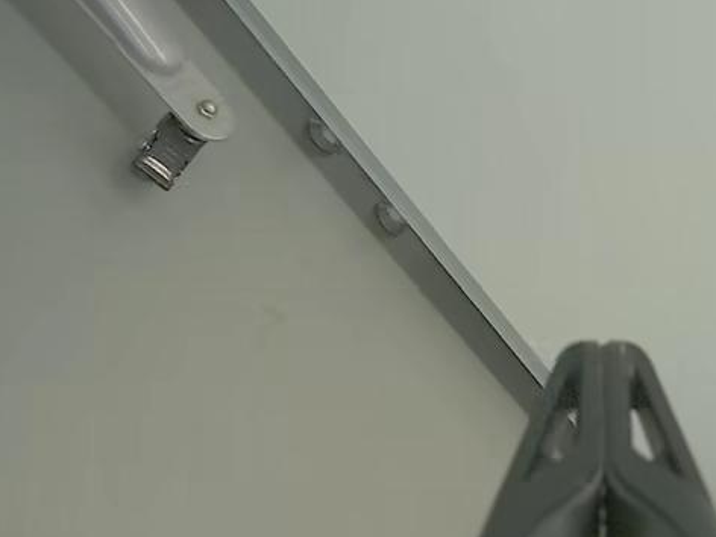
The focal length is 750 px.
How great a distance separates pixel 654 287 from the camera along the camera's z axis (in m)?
0.635

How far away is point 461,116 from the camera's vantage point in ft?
2.074

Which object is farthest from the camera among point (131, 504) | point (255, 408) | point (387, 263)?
point (387, 263)

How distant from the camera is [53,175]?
58.7 centimetres

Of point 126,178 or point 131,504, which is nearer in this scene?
point 131,504

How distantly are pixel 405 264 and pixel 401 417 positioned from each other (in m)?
0.169

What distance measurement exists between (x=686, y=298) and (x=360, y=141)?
322mm

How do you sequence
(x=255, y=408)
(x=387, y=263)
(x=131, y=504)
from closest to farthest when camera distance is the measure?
(x=131, y=504) < (x=255, y=408) < (x=387, y=263)

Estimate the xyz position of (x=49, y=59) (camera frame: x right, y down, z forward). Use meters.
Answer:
(-0.212, -0.147, 0.621)

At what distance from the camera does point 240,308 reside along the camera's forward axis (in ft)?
2.087

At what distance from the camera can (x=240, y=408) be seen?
59.9 centimetres

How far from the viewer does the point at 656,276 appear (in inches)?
24.80

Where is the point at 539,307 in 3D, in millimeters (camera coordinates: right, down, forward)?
(171, 36, 703)

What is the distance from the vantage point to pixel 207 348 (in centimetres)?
60.3

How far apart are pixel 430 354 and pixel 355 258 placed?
118mm

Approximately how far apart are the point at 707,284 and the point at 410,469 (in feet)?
1.035

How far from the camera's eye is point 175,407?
0.569 meters

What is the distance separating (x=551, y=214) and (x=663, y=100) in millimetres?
144

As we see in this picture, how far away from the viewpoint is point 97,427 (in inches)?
20.94

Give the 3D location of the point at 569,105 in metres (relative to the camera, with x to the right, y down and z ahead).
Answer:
(0.165, -0.131, 0.582)

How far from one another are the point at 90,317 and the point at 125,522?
138 millimetres
